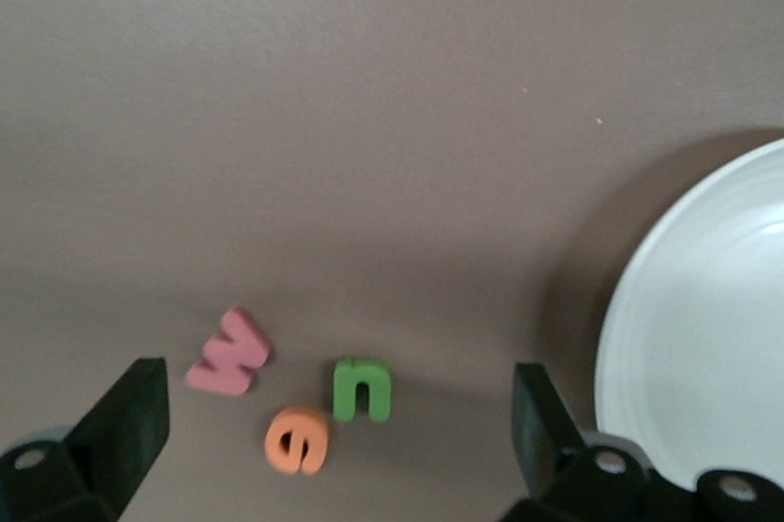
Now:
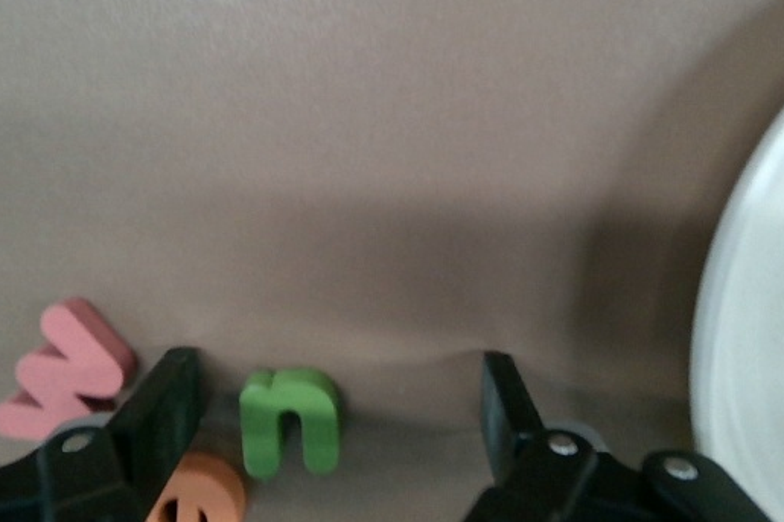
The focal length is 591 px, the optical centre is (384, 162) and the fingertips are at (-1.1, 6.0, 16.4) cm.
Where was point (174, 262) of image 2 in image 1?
[299, 289]
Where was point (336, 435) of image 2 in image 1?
[390, 397]
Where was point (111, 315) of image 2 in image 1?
[260, 318]
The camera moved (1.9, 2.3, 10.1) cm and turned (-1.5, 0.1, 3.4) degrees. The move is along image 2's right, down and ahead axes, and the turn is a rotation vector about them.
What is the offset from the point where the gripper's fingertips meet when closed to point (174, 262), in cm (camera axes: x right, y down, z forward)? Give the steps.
Match in image 1: (299, 289)
Lens distortion: small
Without the rotation = (299, 289) rotated by (1.5, -0.1, -3.4) degrees = (306, 278)
Parallax in x = 306 - 174 = 132 px
Pixels from centre = 306 - 384 = -78 px
Depth = (focal length * move right - pixels from centre * move ahead) / parallax = (591 * 1.9 - (-78) * 10.1) / 132 = (1122.9 - (-787.8)) / 132 = 1910.7 / 132 = 14.5 cm
Right of the camera = (x - centre x) * depth / focal length = (174 - 384) * 14.5 / 591 = -5.2 cm
Down from the camera = (y - centre y) * depth / focal length = (262 - 162) * 14.5 / 591 = 2.5 cm
From the fingertips = (right, down, depth) - fingertips = (-5.2, 2.5, 14.5) - (-1.1, 6.0, 16.4) = (-4.1, -3.5, -1.9) cm
Between the fingers? no
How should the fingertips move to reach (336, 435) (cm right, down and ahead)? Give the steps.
Match in image 1: (390, 397)
Lens distortion: small
Without the rotation = (390, 397) rotated by (1.5, -0.1, -3.4) degrees = (402, 379)
Parallax in x = 402 - 336 = 66 px
Pixels from centre = 402 - 384 = 18 px
Depth = (focal length * move right - pixels from centre * move ahead) / parallax = (591 * 1.9 - 18 * 10.1) / 66 = (1122.9 - 181.8) / 66 = 941.1 / 66 = 14.3 cm
Right of the camera = (x - centre x) * depth / focal length = (336 - 384) * 14.3 / 591 = -1.2 cm
Down from the camera = (y - centre y) * depth / focal length = (435 - 162) * 14.3 / 591 = 6.6 cm
From the fingertips = (right, down, depth) - fingertips = (-1.2, 6.6, 14.3) - (-1.1, 6.0, 16.4) = (-0.1, 0.6, -2.1) cm
Between the fingers? yes
